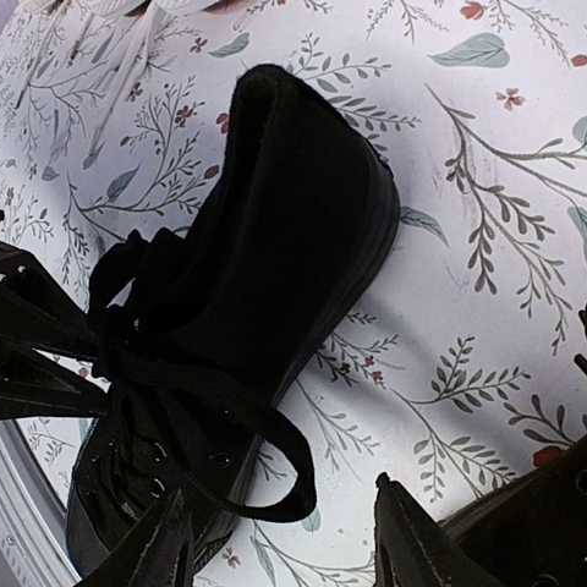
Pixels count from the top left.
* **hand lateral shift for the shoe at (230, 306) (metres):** left: 0.015
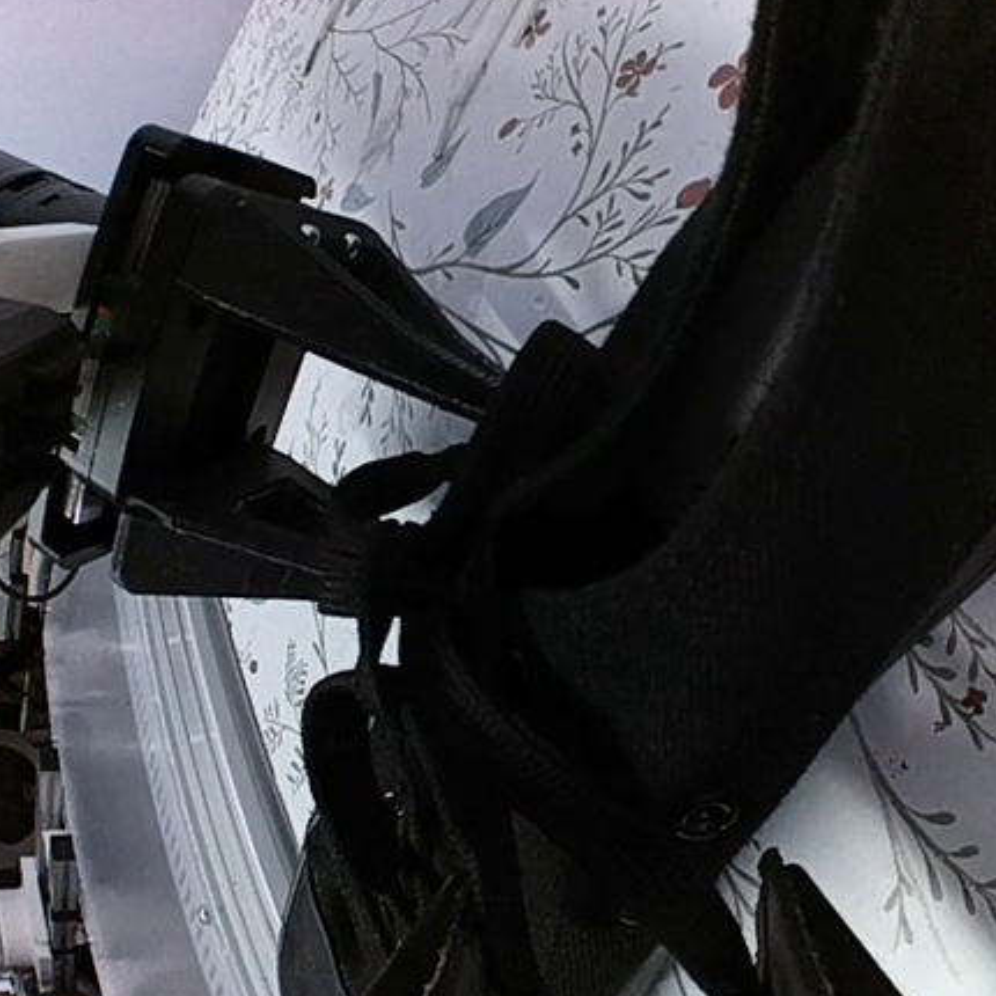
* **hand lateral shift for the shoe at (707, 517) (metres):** right: 0.007
